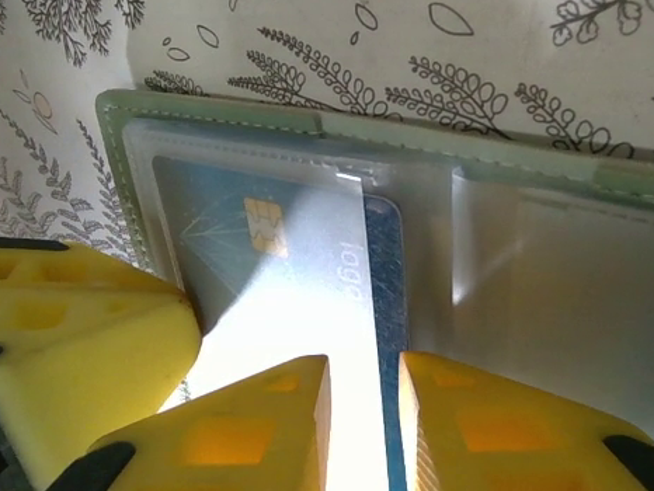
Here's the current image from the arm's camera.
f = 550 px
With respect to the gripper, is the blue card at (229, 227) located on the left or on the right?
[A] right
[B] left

B

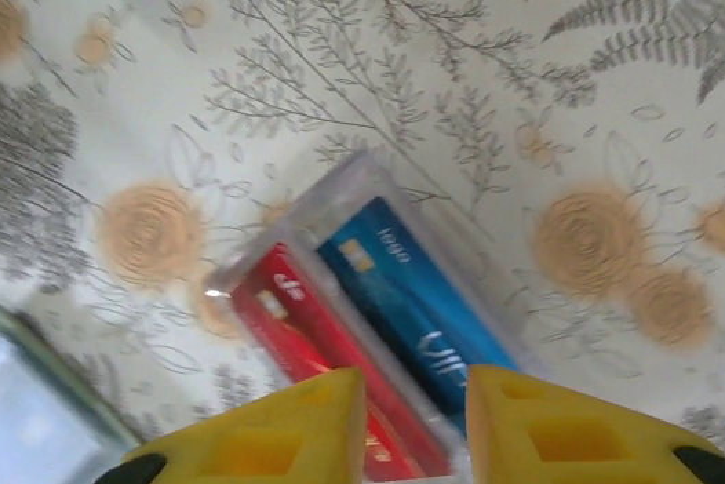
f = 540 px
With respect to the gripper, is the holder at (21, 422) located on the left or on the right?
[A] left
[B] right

A

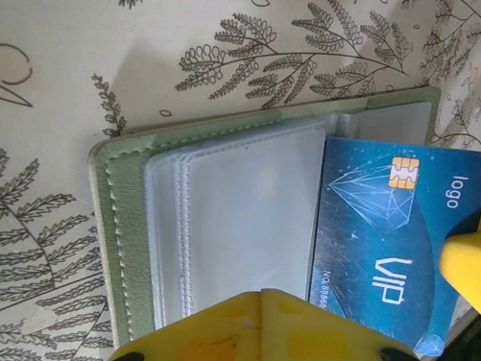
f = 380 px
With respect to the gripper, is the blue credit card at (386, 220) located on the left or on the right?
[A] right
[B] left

A

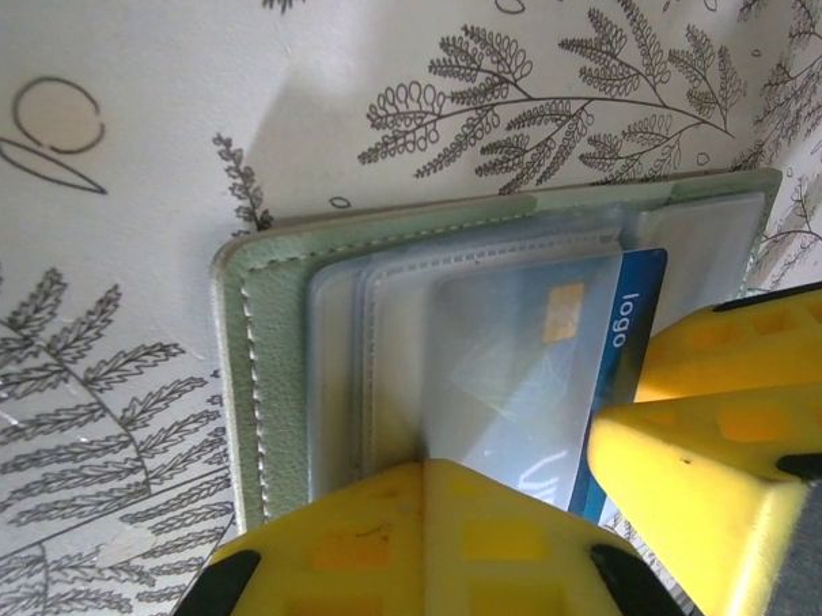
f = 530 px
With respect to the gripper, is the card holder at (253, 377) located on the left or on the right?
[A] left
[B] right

A

